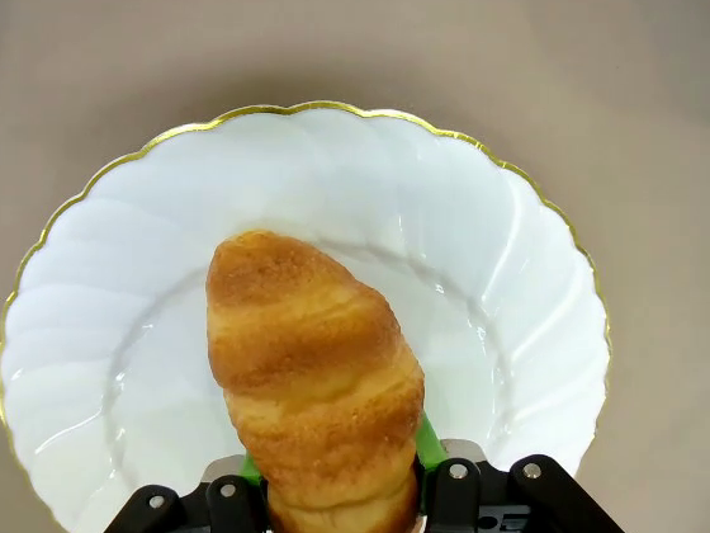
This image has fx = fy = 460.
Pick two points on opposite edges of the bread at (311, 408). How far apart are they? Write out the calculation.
Actual size ≈ 5.0 cm
Opposite edges: (238, 436), (421, 367)
Size in pixels = √((421 - 238)² + (436 - 367)²) = 196 px
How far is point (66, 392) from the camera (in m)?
0.139
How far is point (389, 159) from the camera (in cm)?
11.6
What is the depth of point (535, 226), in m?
0.123
